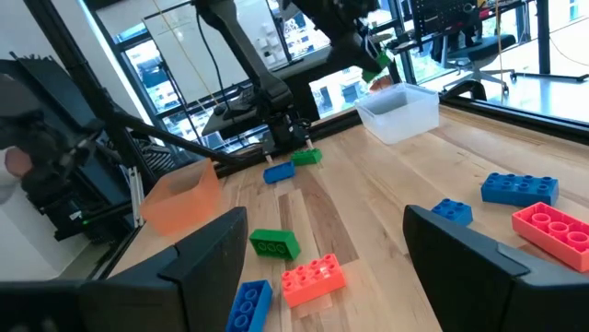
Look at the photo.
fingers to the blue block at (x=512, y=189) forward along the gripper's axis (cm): 20.0
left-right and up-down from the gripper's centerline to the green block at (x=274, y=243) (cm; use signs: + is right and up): -4.4, -17.0
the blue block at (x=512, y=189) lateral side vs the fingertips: right
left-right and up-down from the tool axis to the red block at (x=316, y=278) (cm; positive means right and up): 0.6, -16.2
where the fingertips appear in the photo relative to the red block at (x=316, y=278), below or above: above
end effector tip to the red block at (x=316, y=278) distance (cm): 22.4
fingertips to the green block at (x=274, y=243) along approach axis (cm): 22.8
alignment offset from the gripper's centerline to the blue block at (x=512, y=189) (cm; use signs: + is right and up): 22.2, -8.1
